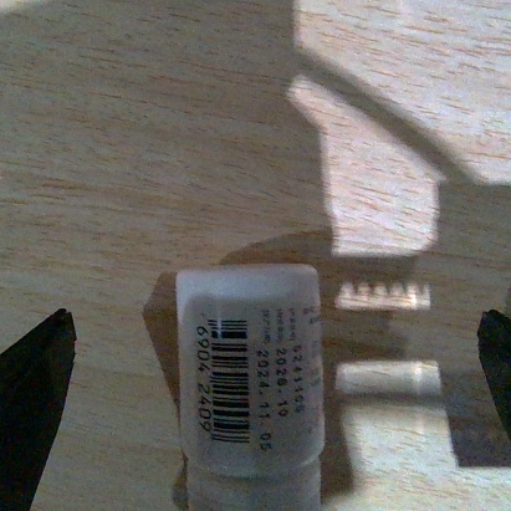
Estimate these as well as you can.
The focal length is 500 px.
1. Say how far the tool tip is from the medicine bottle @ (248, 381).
1.4 cm
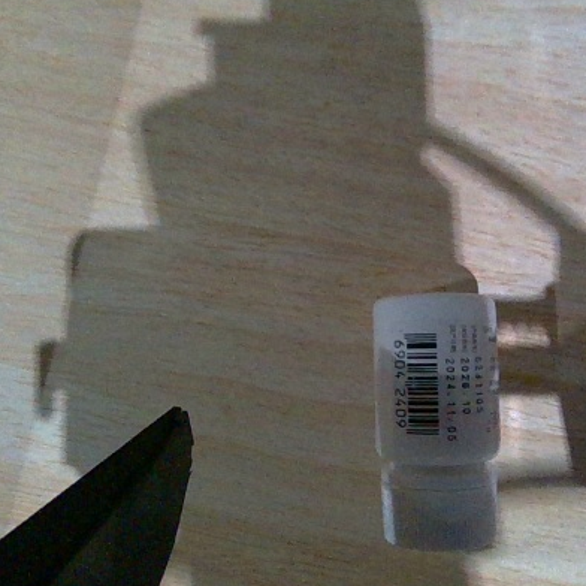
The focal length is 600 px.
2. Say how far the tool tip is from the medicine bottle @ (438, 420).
2.9 cm
